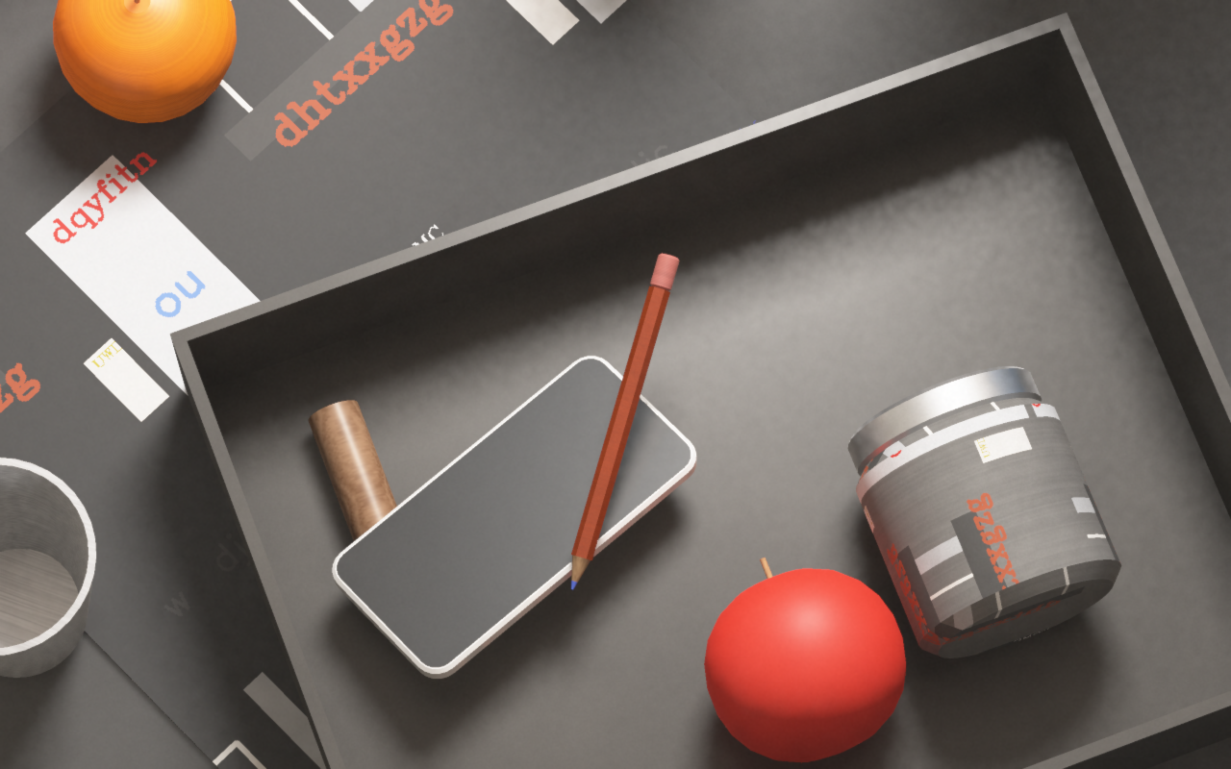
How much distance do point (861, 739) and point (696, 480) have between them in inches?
5.70

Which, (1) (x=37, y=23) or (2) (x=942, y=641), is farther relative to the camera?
(1) (x=37, y=23)

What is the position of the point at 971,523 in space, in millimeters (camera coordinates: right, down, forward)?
(144, 56, 1947)

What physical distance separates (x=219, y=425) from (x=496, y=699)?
16.8 cm

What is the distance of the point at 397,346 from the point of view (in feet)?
6.757

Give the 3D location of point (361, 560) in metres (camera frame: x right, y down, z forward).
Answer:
(-0.106, 0.073, 2.001)

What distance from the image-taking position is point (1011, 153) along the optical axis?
2086 millimetres

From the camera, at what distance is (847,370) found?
205.7cm

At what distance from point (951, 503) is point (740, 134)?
185 millimetres

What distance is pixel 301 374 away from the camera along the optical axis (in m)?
2.056

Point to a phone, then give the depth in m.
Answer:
(507, 520), 2.004 m

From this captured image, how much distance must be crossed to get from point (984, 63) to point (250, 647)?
15.56 inches

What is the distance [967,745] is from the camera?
2010 millimetres

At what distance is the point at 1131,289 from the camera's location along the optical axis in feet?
6.785

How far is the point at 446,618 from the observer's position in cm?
198.5

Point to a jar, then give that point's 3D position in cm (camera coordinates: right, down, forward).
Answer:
(981,512), at (14.8, 5.2, 194.7)

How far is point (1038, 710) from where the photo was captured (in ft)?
6.609
